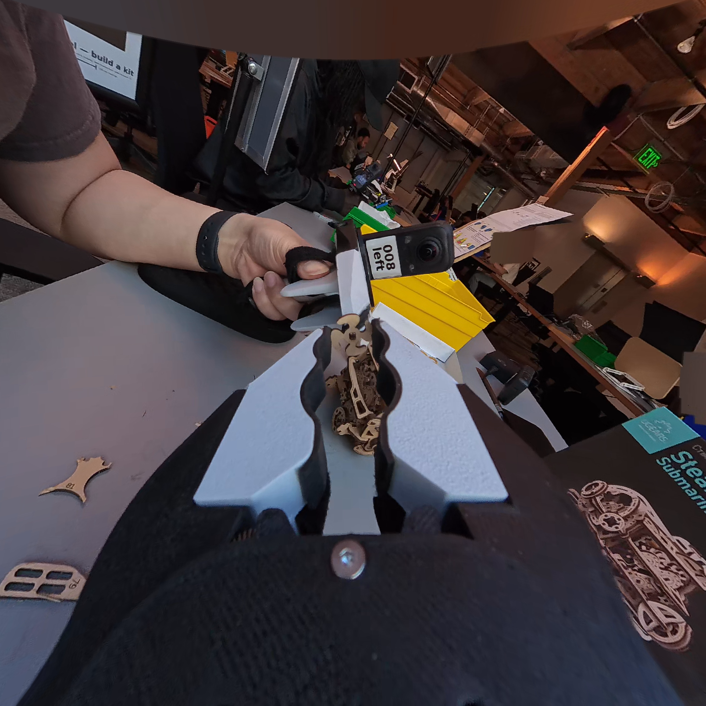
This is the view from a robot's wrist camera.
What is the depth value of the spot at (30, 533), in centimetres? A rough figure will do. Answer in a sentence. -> The estimated depth of the spot at (30, 533) from the camera is 14 centimetres.
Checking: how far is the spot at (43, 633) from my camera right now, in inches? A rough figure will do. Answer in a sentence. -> The spot at (43, 633) is at a depth of 5 inches.
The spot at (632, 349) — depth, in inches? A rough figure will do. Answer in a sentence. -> The depth of the spot at (632, 349) is 70 inches.
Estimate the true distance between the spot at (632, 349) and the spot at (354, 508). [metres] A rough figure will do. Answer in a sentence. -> The direct distance between the spot at (632, 349) and the spot at (354, 508) works out to 2.28 metres.
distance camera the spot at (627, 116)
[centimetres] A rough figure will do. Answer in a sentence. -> Seen from the camera, the spot at (627, 116) lies at a depth of 388 centimetres.
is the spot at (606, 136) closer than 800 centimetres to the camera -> yes
